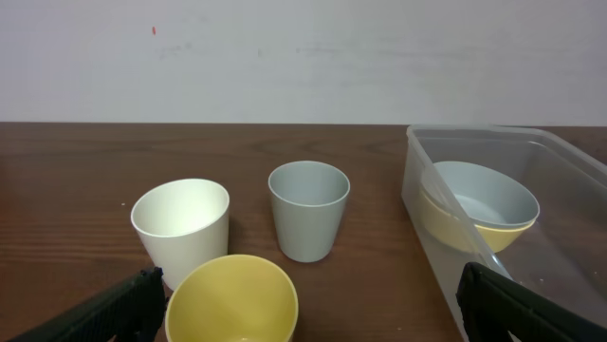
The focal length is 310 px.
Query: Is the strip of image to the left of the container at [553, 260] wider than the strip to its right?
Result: yes
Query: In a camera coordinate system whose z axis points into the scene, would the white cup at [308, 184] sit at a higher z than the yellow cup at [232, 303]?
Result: yes
